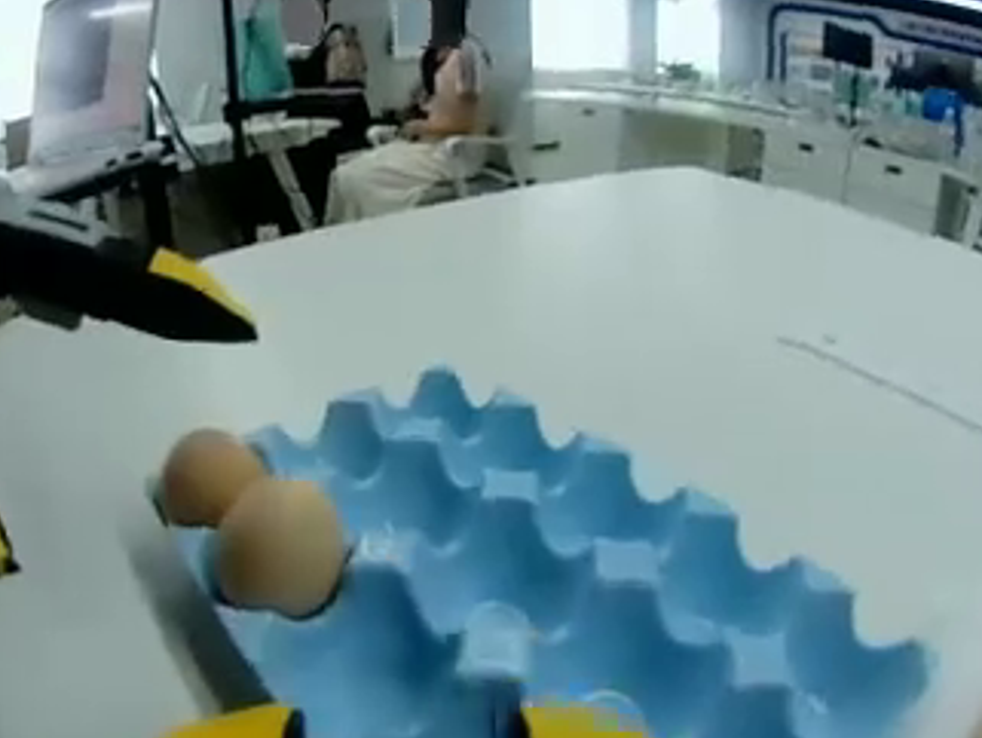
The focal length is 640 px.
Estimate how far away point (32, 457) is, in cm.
31.8
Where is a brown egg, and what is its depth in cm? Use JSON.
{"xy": [279, 549], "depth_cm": 17.1}
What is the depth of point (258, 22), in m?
1.554
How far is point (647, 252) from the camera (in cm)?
55.6
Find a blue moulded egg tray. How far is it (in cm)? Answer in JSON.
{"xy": [515, 574], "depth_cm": 19.3}
